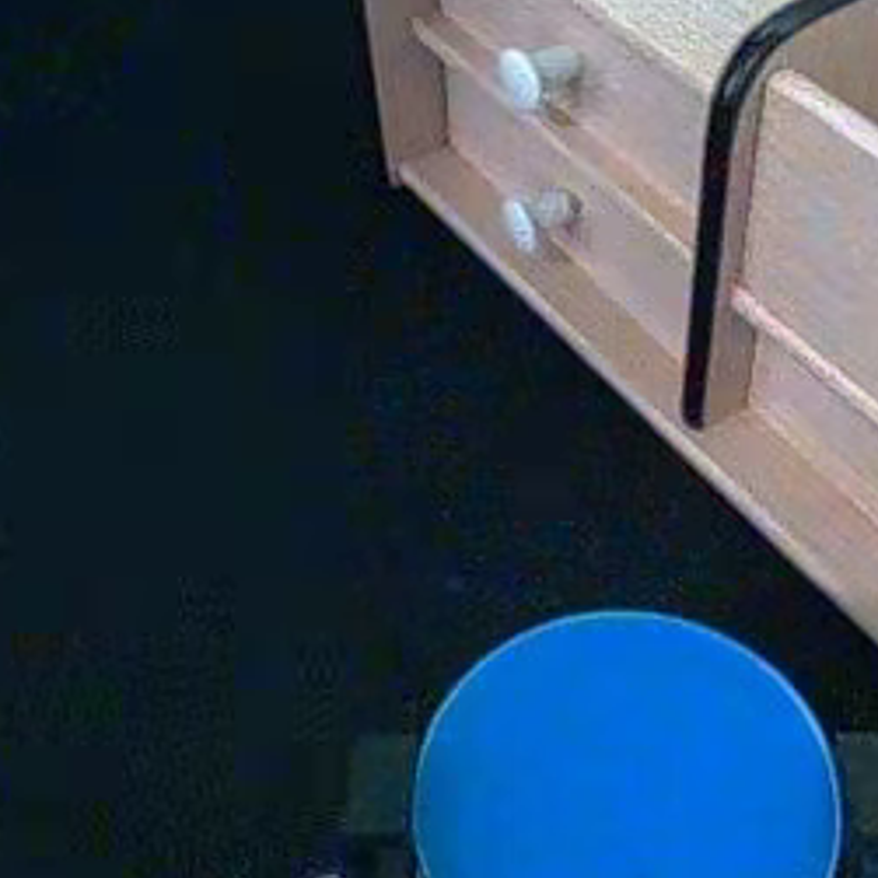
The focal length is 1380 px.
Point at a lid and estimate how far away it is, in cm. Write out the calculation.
Position in the image: (627, 809)
Endpoints: (414, 813), (837, 813)
Span in pixels = 837 - 414 = 423 px
True span ≈ 4.7 cm
Depth = focal length × true span / span in pixels = 1380 × 4.7 / 423 = 15.3 cm
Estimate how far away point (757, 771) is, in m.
0.154
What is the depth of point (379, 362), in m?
0.301
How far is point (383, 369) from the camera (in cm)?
29.9
